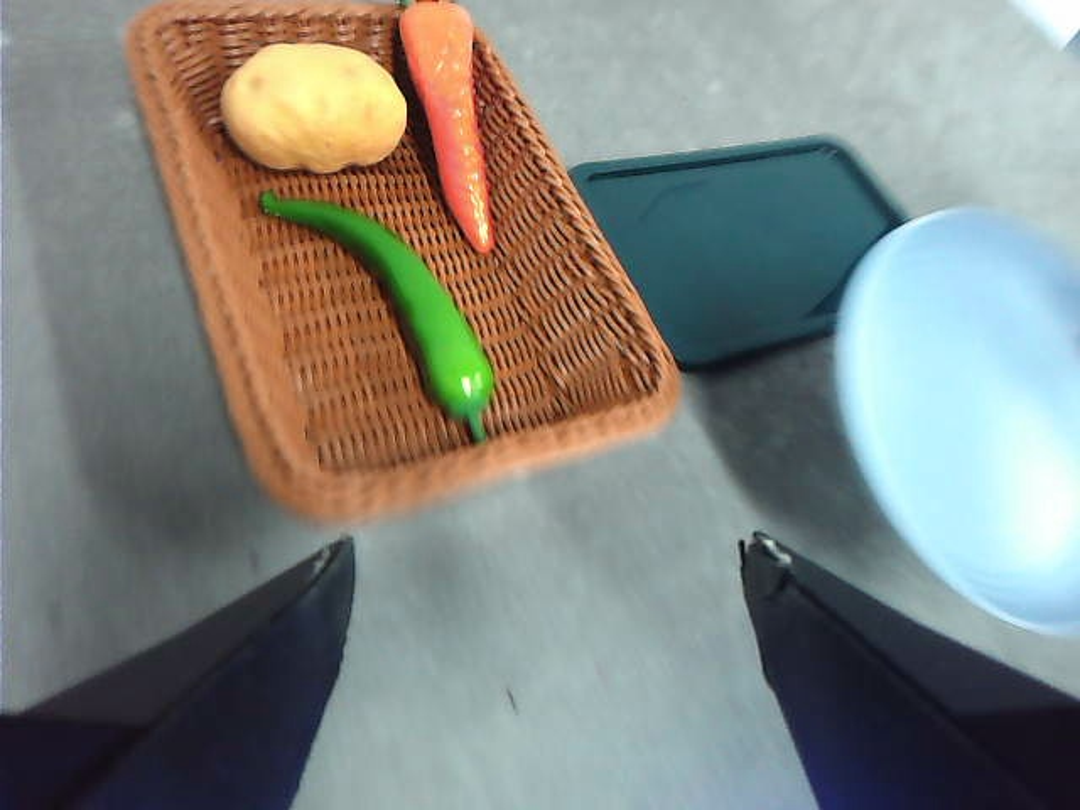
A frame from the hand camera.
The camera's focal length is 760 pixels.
(1) What is the length of the potato seen at x=313, y=107 at its widest or tallest, whichever is longer in inches? Use a full sentence.
Solution: Based on the photo, the length of the potato seen at x=313, y=107 is estimated at 3.6 inches.
(2) From the camera's point of view, is the pepper seen at x=397, y=296 or the wicker basket seen at x=269, y=387 farther away? Use a full sentence.
Solution: Of the wicker basket seen at x=269, y=387 and the pepper seen at x=397, y=296, the more distant from the viewpoint is the pepper.
(3) Find the distance between the wicker basket seen at x=269, y=387 and the potato seen at x=313, y=107. I need it in inches. Use a full sentence.
Solution: The distance from the wicker basket seen at x=269, y=387 to the potato seen at x=313, y=107 is 6.4 inches.
(4) Need depth of the potato seen at x=313, y=107 from the camera. I need it in inches. Use a full sentence.
Solution: Along the camera's viewing axis, the potato seen at x=313, y=107 is 15.1 inches out.
(5) Between the carrot seen at x=451, y=110 and the pepper seen at x=397, y=296, what's the distance in inches? Use a full sentence.
Solution: The distance from the carrot seen at x=451, y=110 to the pepper seen at x=397, y=296 is 4.7 inches.
